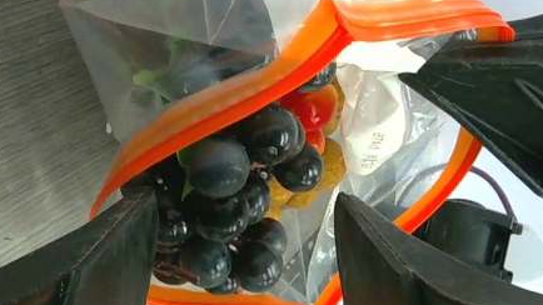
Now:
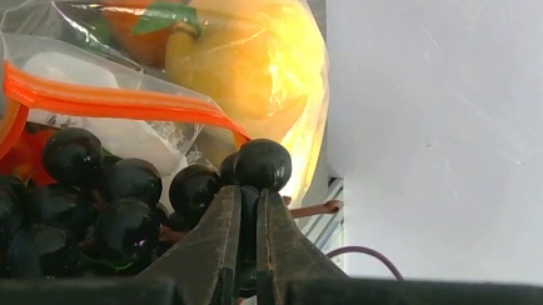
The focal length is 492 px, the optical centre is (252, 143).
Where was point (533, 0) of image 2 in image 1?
out of view
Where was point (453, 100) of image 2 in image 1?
out of view
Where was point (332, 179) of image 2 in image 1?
hidden
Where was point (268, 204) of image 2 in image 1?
on the gripper
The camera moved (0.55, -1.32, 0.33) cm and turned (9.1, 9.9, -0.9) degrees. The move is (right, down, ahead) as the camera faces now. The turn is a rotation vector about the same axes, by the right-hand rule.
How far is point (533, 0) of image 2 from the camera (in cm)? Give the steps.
Same point in image 1: out of view, so can't triangulate
Depth ≈ 60.0 cm
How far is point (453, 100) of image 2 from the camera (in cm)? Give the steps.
Same point in image 1: out of view, so can't triangulate
Depth ≈ 67.7 cm
